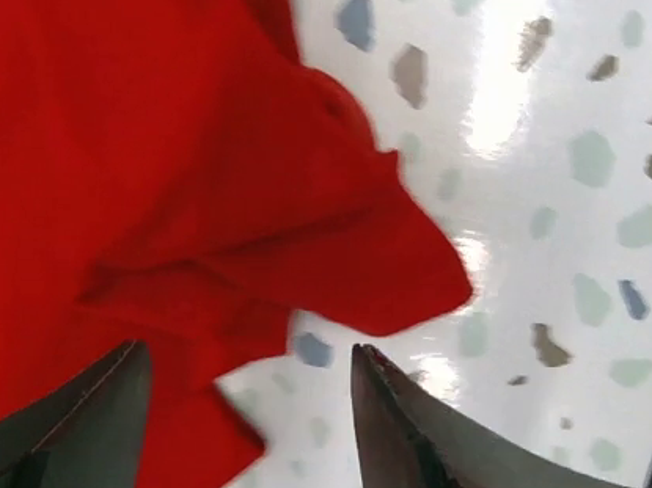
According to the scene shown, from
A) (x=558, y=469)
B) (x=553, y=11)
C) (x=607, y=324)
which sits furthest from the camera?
(x=607, y=324)

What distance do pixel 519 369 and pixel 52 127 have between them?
0.634 ft

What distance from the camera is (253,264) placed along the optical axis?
0.206 metres

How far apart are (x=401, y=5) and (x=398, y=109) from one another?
3.5 centimetres

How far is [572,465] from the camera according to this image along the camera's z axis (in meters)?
0.241

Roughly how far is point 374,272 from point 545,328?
7.1cm

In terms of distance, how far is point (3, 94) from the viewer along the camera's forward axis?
0.213 m

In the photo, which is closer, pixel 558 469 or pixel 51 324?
pixel 558 469

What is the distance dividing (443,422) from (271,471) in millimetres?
172

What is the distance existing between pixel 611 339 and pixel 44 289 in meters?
0.212

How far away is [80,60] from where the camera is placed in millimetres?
207

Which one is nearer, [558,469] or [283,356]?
[558,469]

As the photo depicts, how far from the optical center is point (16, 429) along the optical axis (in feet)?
0.286

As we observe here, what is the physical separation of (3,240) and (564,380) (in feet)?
0.714

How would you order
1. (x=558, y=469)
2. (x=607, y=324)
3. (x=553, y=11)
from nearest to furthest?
1. (x=558, y=469)
2. (x=553, y=11)
3. (x=607, y=324)

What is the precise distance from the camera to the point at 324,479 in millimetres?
247

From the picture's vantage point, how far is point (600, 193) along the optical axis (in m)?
0.221

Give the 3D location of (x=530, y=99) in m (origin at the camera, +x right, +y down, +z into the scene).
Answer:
(0.070, -0.050, 0.216)

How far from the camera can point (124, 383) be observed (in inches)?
4.70

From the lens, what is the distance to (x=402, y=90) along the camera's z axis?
21.6 centimetres

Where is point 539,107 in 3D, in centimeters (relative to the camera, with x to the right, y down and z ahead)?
(7.3, -4.7, 21.6)

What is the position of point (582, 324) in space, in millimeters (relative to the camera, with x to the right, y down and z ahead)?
(94, 29, 230)
